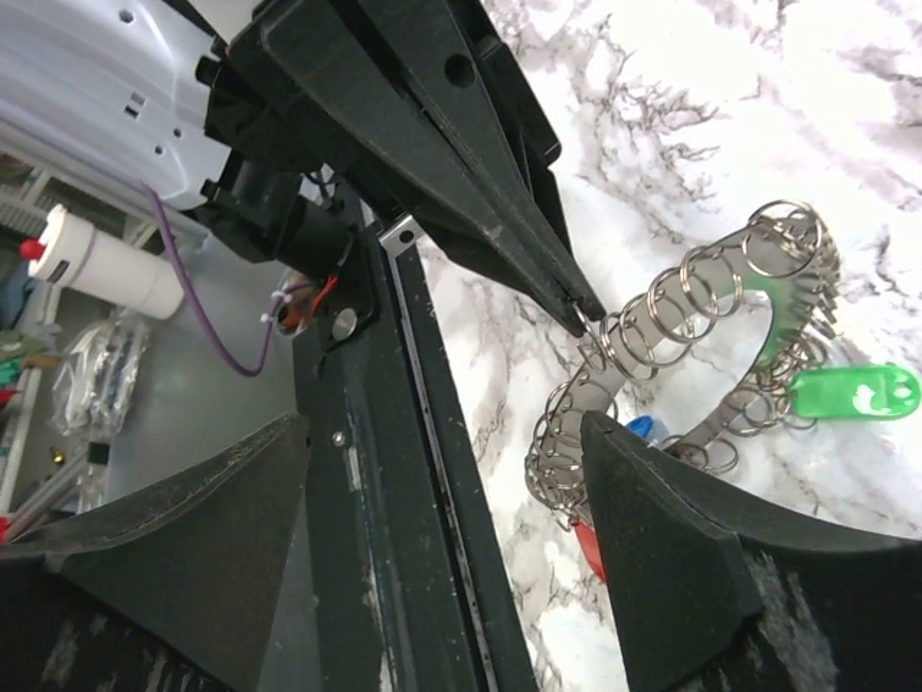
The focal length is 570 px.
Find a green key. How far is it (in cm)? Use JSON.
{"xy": [872, 392], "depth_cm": 23.0}
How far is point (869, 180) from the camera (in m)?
0.269
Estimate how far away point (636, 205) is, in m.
0.349
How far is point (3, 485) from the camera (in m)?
1.679
